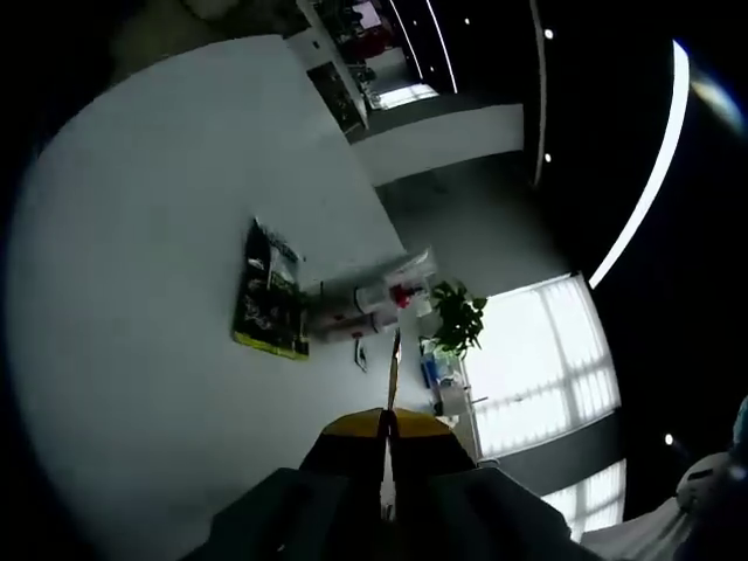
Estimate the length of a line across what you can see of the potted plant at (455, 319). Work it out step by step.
True span ≈ 36.2 cm
Opposite edges: (451, 352), (461, 285)
Span in pixels = √((461 − 451)² + (352 − 285)²) = 68 px
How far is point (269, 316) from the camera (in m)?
0.238
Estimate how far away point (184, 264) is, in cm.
14.6
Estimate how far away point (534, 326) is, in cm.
223.7
